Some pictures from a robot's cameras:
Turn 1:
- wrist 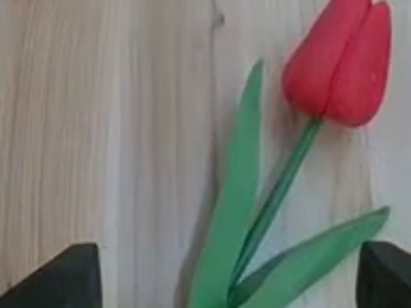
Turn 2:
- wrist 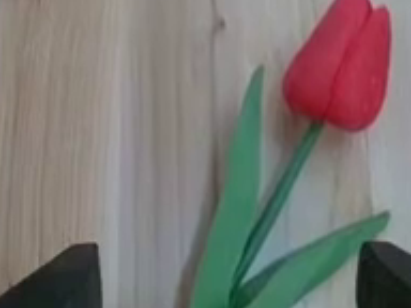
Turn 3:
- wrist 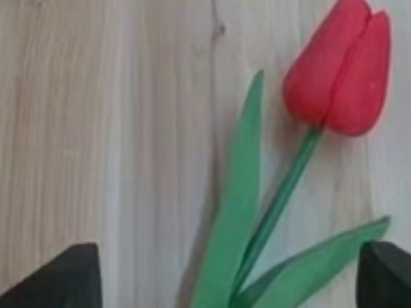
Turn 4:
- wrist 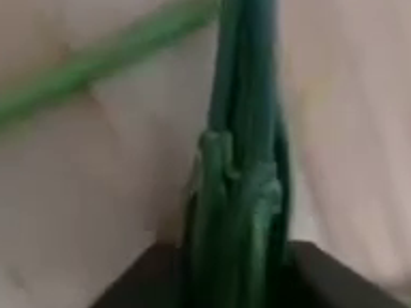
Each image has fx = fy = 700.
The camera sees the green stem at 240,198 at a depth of 9.8 centimeters.
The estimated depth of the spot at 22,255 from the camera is 10.3 centimeters.
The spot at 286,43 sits 10.5 centimeters from the camera.
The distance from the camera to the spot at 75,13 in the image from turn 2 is 24.1 centimeters.
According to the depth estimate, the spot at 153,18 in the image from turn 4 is 9.7 centimeters from the camera.
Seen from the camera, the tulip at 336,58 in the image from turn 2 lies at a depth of 21.9 centimeters.
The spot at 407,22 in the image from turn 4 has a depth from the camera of 11.2 centimeters.
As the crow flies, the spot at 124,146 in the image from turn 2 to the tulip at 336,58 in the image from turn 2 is 7.5 centimeters.
